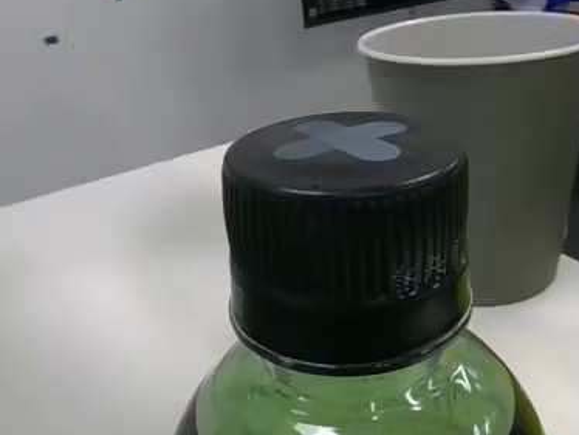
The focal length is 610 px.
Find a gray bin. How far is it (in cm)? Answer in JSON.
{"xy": [519, 101], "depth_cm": 44.5}
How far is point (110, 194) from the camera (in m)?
0.879
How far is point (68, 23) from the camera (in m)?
1.544
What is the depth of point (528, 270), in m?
0.546
